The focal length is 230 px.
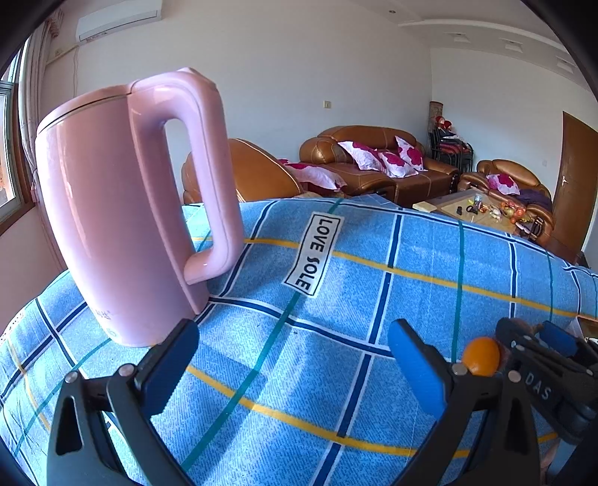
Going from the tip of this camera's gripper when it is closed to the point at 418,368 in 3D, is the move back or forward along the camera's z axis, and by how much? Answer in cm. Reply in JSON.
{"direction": "back", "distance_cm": 5.6}

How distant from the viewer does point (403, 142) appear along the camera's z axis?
239.1 cm

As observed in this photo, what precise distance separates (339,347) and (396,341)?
0.08m

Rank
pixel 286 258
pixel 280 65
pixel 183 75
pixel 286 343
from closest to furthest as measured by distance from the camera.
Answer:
pixel 183 75 < pixel 286 343 < pixel 286 258 < pixel 280 65

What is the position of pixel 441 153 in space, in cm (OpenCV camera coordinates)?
(234.3, -159.6, 276.0)

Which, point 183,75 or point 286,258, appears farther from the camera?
point 286,258

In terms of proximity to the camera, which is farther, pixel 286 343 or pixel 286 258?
pixel 286 258

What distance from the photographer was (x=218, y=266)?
0.562ft

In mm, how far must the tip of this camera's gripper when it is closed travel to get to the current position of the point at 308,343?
51

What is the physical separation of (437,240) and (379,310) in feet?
0.34

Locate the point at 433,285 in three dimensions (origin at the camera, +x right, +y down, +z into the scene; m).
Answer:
(0.135, 0.028, 0.188)

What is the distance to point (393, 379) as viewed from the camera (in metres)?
0.14

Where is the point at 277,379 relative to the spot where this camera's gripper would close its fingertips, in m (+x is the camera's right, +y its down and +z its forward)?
(-0.010, 0.053, 0.014)

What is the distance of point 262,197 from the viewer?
830 mm

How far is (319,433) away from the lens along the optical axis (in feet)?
0.36

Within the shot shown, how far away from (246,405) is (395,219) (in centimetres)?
22.7

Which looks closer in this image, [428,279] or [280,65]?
[428,279]

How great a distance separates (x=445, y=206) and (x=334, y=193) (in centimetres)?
78.5

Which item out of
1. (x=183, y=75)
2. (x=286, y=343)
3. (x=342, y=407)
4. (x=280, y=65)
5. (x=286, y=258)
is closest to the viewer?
(x=183, y=75)

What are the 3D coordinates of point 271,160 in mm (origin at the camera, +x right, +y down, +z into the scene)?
(-91, -416, 934)

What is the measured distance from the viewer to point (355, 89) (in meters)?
2.16

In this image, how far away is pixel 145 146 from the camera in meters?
0.12

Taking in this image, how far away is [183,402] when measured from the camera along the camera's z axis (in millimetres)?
122

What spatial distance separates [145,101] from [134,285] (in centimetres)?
13.4

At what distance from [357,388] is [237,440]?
89 millimetres

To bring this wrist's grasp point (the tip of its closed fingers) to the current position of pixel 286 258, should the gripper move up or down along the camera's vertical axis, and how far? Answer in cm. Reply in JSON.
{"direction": "up", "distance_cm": 3.2}

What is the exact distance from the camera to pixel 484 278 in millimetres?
175
